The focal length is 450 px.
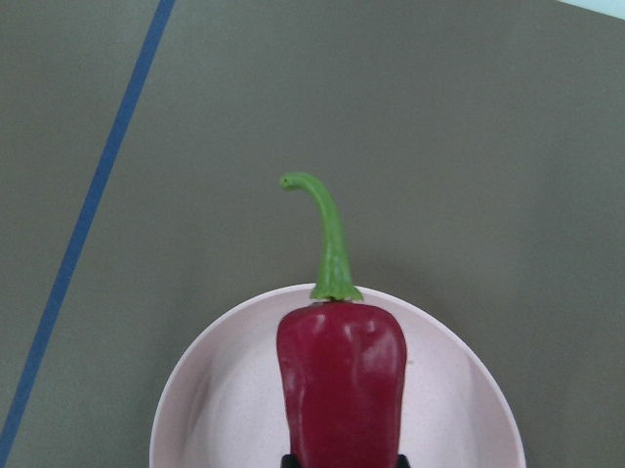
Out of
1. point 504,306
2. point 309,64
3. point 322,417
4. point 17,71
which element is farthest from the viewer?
point 17,71

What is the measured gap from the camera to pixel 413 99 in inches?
10.54

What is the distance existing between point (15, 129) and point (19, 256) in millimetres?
87

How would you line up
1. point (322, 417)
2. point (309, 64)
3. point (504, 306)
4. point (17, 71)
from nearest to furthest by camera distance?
point (322, 417) → point (504, 306) → point (309, 64) → point (17, 71)

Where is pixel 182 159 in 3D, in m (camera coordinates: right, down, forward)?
(-0.083, -0.049, 0.288)

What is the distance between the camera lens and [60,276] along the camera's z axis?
0.298 metres

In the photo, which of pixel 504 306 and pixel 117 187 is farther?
pixel 117 187

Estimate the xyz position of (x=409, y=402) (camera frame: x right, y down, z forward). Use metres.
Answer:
(0.056, 0.095, 0.259)

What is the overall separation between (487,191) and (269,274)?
0.137 metres

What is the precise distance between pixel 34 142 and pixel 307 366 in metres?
0.272

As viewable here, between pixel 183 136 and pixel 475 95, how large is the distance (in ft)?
0.588

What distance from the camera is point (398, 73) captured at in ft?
0.884

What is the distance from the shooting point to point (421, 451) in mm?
258

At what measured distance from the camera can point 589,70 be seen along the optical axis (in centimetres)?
25.4

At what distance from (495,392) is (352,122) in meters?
0.168

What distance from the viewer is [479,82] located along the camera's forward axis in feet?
0.861

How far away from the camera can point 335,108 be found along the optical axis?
275 mm

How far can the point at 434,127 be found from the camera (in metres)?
0.266

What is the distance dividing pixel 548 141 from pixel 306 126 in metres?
0.139

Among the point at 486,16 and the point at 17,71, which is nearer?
the point at 486,16

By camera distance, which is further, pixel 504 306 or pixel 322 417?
pixel 504 306

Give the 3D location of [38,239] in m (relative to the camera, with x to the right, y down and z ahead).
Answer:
(-0.183, 0.002, 0.301)

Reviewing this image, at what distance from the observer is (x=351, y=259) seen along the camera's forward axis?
270 millimetres
